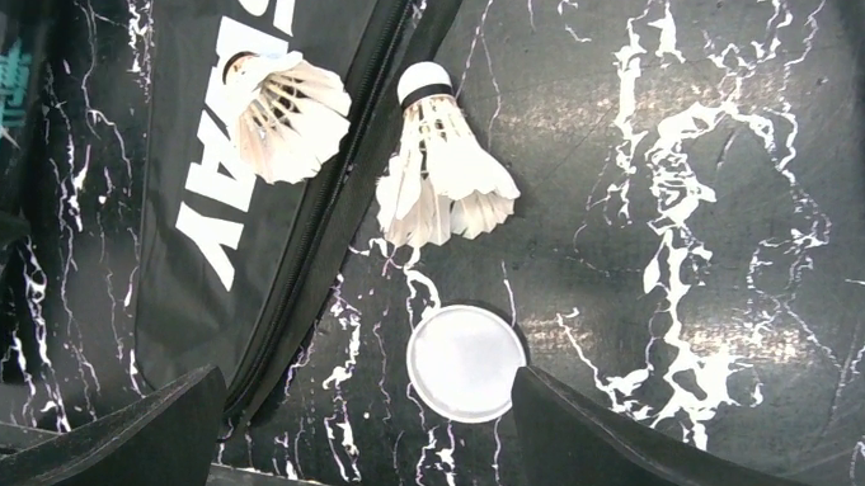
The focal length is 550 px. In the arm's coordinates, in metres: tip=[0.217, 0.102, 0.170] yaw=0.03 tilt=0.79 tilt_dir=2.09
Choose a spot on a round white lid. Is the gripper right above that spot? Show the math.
Round white lid: pixel (464, 350)
Spot straight below the gripper: (499, 294)
Gap right in the picture ≈ -0.018 m
Gap up in the picture ≈ -0.033 m
Picture right, in the arm's axes = (cos(yaw), sin(yaw)) = (cos(0.03), sin(0.03)) = (1.000, 0.030)
Picture up, in the arm's axes = (-sin(yaw), cos(yaw)) = (-0.030, 1.000)
Move = gap right · picture right + gap up · picture up = -0.018 · (1.000, 0.030) + (-0.033) · (-0.030, 1.000) = (-0.017, -0.034) m
New position = tip + move = (0.217, 0.102) + (-0.017, -0.034) = (0.200, 0.068) m
Distance to move = √((-0.017)² + (-0.034)²) = 0.038 m
Lined up (within 0.02 m)? 0.038 ≥ 0.02, so no
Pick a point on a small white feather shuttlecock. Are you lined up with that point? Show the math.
Small white feather shuttlecock: pixel (287, 97)
Spot straight below the gripper: (499, 294)
Gap right in the picture ≈ -0.104 m
Gap up in the picture ≈ 0.100 m
Picture right, in the arm's axes = (cos(yaw), sin(yaw)) = (cos(0.03), sin(0.03)) = (1.000, 0.030)
Picture up, in the arm's axes = (-sin(yaw), cos(yaw)) = (-0.030, 1.000)
Move = gap right · picture right + gap up · picture up = -0.104 · (1.000, 0.030) + 0.100 · (-0.030, 1.000) = (-0.107, 0.097) m
New position = tip + move = (0.217, 0.102) + (-0.107, 0.097) = (0.110, 0.199) m
Distance to move = √((-0.107)² + 0.097²) = 0.144 m
Lined up (within 0.02 m)? 0.144 ≥ 0.02, so no
